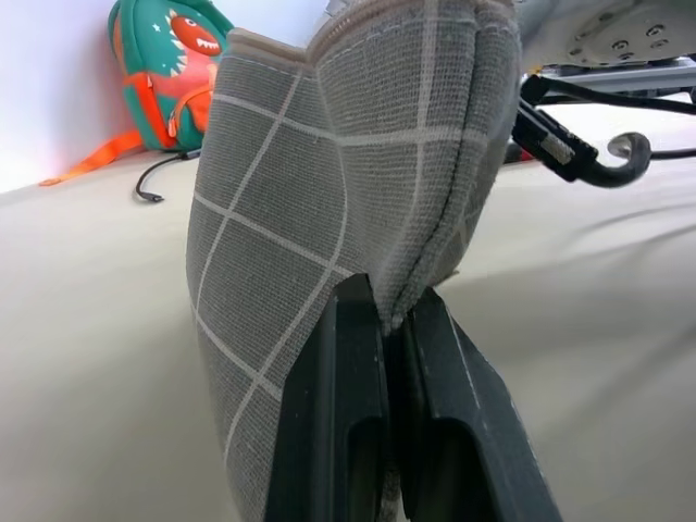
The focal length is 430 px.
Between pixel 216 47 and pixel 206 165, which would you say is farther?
pixel 216 47

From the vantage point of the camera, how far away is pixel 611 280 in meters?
0.204

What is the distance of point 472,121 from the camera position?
7.3cm

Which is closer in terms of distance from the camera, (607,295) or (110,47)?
(607,295)

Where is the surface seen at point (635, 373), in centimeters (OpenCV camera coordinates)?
(10.0, 3.7, 14.7)

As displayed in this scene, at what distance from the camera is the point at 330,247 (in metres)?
0.112

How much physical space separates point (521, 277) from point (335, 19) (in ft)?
0.523

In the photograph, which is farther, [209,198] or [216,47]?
[216,47]

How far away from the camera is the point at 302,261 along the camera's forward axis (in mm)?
118

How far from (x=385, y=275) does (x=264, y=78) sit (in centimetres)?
9.4

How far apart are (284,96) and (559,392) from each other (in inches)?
5.19

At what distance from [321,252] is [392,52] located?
5.2 centimetres

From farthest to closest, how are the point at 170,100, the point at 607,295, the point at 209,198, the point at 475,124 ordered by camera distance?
the point at 170,100, the point at 607,295, the point at 209,198, the point at 475,124

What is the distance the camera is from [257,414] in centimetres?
10.8

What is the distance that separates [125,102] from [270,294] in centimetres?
74.5

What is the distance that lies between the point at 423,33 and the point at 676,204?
27.6 centimetres

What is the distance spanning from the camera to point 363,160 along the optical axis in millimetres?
93

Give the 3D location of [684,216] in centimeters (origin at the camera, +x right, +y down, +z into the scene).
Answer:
(20.4, -3.0, 25.5)

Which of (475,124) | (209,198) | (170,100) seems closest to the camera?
(475,124)

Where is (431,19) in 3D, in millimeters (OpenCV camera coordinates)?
(15, -45, 76)

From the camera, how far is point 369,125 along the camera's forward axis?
9.0 cm

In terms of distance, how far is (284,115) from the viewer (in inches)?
5.23

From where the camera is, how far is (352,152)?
9.8cm
